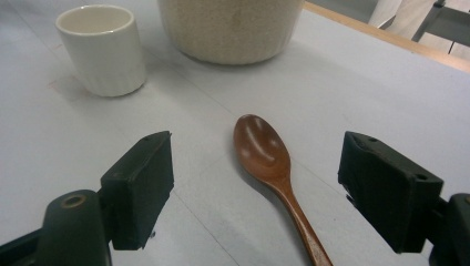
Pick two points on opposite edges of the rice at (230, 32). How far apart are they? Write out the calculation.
Physical span ~ 14.7 cm
Edges: (166, 32), (292, 32)
Apparent span = 292 - 166 = 126 px
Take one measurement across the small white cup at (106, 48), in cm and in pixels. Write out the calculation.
Physical span ~ 6.0 cm
Edges: (72, 60), (138, 38)
Apparent span = sqrt((138 - 72)**2 + (60 - 38)**2) = 70 px
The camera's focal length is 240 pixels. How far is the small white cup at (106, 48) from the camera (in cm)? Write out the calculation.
Distance from the camera = focal length * physical span / apparent span = 240 * 6.0 / 70 = 20.6 cm
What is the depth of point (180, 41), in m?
0.276
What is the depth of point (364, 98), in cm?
27.3
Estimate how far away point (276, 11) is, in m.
0.239
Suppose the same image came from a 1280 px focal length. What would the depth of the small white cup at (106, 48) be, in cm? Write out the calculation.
Distance from the camera = focal length * physical span / apparent span = 1280 * 6.0 / 70 = 109.7 cm
